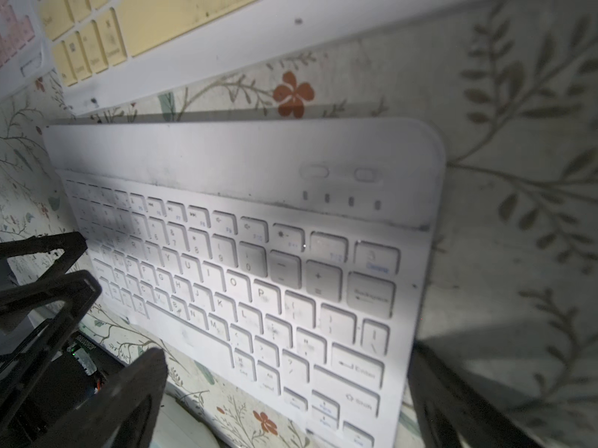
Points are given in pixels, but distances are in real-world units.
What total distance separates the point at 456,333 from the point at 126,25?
17.0cm

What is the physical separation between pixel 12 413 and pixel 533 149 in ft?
0.682

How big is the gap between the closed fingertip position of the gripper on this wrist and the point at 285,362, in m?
0.040

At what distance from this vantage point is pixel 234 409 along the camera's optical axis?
0.596 feet

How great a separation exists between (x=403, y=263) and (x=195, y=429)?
22.6 cm

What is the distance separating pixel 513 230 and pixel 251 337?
0.122 meters

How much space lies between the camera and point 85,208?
0.182 meters

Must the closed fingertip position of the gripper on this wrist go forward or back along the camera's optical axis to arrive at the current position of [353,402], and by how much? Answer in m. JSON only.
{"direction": "forward", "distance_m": 0.022}

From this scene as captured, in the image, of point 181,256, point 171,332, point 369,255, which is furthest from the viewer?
point 171,332

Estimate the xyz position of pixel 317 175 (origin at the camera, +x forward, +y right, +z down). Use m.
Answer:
(0.089, 0.006, -0.016)

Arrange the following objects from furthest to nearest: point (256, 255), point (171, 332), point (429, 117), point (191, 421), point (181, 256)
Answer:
point (191, 421) → point (171, 332) → point (181, 256) → point (256, 255) → point (429, 117)

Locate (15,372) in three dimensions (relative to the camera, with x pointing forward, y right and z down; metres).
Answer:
(0.105, -0.123, 0.060)

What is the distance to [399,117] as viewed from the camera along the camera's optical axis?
0.071 m

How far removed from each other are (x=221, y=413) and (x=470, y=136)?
0.748ft

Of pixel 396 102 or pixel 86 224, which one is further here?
pixel 86 224

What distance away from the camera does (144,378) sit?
0.081 metres

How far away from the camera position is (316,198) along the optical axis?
0.302 feet

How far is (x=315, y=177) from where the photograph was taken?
0.089 meters

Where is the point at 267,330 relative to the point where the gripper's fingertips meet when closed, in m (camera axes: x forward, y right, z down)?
(0.034, -0.013, 0.002)

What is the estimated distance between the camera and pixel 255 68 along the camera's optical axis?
0.085 metres

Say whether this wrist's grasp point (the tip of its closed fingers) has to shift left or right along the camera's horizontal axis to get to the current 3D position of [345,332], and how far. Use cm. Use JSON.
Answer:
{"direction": "right", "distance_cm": 2.2}

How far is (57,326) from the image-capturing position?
113 millimetres

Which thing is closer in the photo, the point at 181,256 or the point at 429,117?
the point at 429,117

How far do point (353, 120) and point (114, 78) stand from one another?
12.0cm

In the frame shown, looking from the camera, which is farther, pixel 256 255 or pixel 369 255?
pixel 256 255

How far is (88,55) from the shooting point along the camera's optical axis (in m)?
0.120

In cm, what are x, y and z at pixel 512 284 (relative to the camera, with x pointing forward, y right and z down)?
(7.2, 5.9, 1.6)
